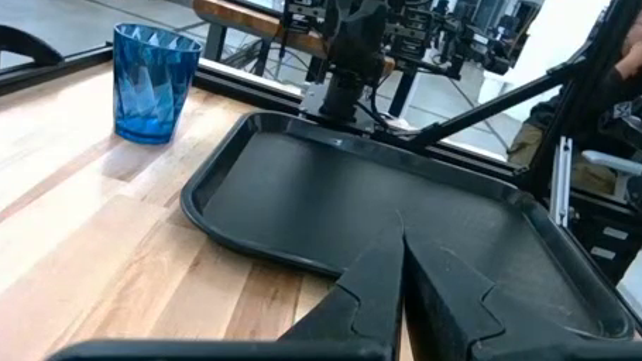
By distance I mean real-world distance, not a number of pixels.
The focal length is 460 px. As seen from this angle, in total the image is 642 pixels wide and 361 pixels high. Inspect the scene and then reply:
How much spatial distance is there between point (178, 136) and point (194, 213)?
0.674 feet

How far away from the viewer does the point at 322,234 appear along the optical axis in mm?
457

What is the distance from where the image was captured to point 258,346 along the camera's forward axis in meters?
0.036

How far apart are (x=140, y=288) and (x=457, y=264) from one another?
0.297 m

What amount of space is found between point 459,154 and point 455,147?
15 millimetres

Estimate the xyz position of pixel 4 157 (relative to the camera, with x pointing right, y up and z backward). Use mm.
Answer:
(-279, 21, -430)

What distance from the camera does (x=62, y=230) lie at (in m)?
0.363

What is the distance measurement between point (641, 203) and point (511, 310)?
35.80 inches

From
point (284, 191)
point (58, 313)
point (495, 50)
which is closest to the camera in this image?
point (58, 313)

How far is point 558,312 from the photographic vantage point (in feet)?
1.451

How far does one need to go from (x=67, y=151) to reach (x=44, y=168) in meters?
0.039

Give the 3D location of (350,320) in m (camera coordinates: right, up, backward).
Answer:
(0.004, -0.019, -0.063)

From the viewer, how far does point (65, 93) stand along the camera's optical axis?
585 millimetres

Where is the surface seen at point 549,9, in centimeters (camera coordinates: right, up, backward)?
(233.7, 175.4, -441.3)

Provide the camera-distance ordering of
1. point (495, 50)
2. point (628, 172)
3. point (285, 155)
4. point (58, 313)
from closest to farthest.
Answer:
point (58, 313) < point (285, 155) < point (628, 172) < point (495, 50)

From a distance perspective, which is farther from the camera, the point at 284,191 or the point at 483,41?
the point at 483,41

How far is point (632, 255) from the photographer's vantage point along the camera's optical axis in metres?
0.779

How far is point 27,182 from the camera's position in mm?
406

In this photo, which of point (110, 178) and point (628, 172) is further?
point (628, 172)

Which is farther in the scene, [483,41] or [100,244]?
[483,41]

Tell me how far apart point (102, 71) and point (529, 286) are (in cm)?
64.1

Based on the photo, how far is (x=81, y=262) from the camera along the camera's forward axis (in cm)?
33.8

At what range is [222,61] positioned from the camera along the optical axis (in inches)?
76.90
